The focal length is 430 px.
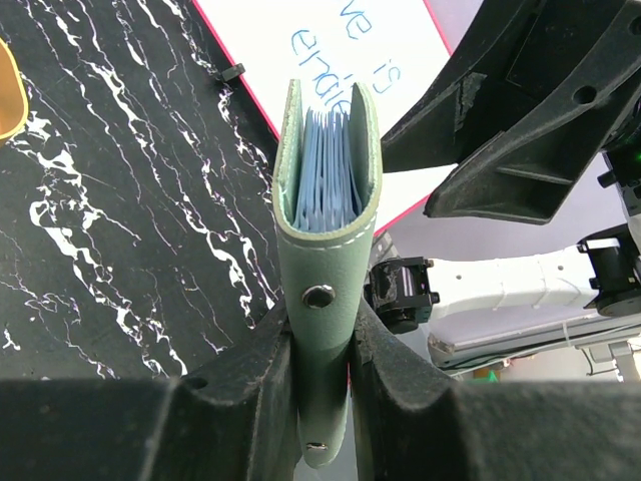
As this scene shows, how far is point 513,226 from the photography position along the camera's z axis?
2.462ft

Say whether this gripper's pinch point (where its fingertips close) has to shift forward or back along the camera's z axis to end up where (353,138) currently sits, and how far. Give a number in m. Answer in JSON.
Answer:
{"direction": "back", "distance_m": 0.042}

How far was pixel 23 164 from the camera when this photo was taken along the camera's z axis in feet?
1.097

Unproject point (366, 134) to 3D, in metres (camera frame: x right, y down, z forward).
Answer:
(0.010, -0.024, 0.098)

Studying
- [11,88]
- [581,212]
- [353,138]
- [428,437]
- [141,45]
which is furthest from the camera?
[581,212]

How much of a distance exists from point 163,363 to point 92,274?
0.095 m

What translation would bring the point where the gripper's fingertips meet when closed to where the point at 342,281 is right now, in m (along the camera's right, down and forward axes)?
(0.003, -0.011, -0.060)

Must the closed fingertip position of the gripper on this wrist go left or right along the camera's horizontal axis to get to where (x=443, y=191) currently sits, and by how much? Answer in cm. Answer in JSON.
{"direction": "right", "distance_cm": 4.9}

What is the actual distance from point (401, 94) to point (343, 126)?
570mm

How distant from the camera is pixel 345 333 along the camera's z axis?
0.332 ft

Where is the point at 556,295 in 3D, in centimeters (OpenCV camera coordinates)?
(28.1, 6.5, 50.5)

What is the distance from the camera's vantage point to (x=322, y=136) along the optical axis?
11.1cm

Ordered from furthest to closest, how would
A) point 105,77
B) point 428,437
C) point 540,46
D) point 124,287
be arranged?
point 105,77
point 124,287
point 540,46
point 428,437

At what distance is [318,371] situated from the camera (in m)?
0.110

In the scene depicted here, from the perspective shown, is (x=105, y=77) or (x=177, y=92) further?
(x=177, y=92)

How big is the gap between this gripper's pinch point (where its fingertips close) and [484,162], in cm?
8.9

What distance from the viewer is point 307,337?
99 mm

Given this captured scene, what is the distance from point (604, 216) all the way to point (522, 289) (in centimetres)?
30.0

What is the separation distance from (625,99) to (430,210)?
100 millimetres

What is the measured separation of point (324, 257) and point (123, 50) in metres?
0.475

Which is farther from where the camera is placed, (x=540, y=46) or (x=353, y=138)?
(x=540, y=46)

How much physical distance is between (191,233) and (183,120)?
0.459 ft

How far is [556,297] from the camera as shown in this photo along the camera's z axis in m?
0.508

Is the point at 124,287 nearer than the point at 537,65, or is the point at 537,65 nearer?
the point at 537,65

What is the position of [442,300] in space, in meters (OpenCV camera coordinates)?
(0.145, 0.071, 0.511)

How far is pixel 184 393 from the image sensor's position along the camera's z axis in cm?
3.5

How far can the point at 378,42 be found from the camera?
62.2 cm
